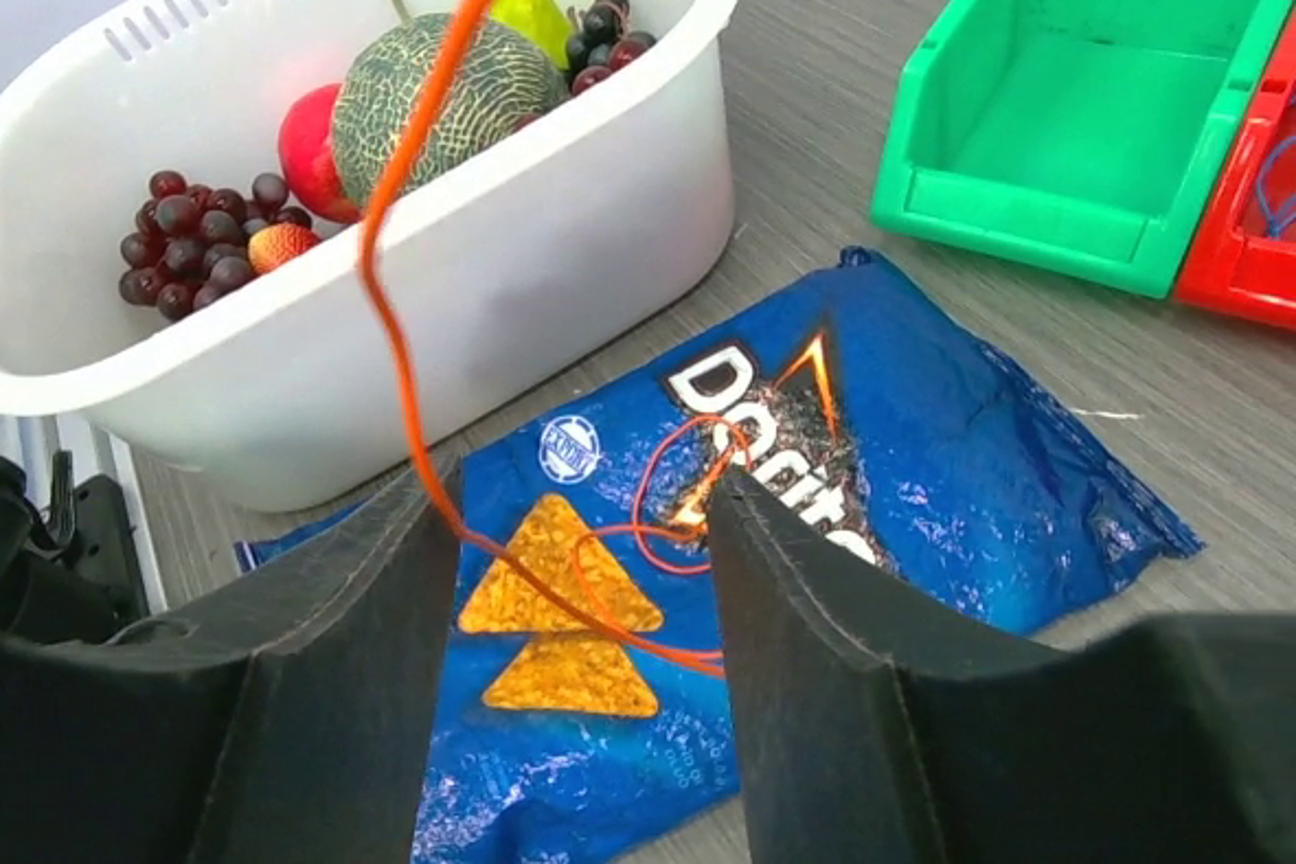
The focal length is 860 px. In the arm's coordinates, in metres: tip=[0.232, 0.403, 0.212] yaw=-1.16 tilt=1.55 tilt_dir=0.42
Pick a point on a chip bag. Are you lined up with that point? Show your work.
Chip bag: at (913, 446)
Going straight down, the gripper lands at: (744, 766)
Gap right in the image ≈ 0.075 m
Gap up in the image ≈ 0.095 m
Image right, in the arm's axes = (cos(yaw), sin(yaw)) = (cos(-1.16), sin(-1.16)) = (0.399, -0.917)
Image up, in the arm's axes = (-sin(yaw), cos(yaw)) = (0.917, 0.399)
Move = gap right · image right + gap up · image up = 0.075 · (0.399, -0.917) + 0.095 · (0.917, 0.399) = (0.117, -0.031) m
Goal = tip + move = (0.232, 0.403) + (0.117, -0.031) = (0.349, 0.372) m
Distance to move = √(0.117² + (-0.031)²) = 0.121 m
Lined up (within 0.02 m)? 0.121 ≥ 0.02, so no
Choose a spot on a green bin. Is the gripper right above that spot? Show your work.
Green bin: at (1073, 95)
Going straight down, the gripper lands at: (744, 766)
Gap right in the image ≈ 0.193 m
Gap up in the image ≈ 0.293 m
Image right, in the arm's axes = (cos(yaw), sin(yaw)) = (cos(-1.16), sin(-1.16)) = (0.399, -0.917)
Image up, in the arm's axes = (-sin(yaw), cos(yaw)) = (0.917, 0.399)
Move = gap right · image right + gap up · image up = 0.193 · (0.399, -0.917) + 0.293 · (0.917, 0.399) = (0.346, -0.060) m
Goal = tip + move = (0.232, 0.403) + (0.346, -0.060) = (0.578, 0.343) m
Distance to move = √(0.346² + (-0.060)²) = 0.351 m
Lined up (within 0.02 m)? 0.351 ≥ 0.02, so no
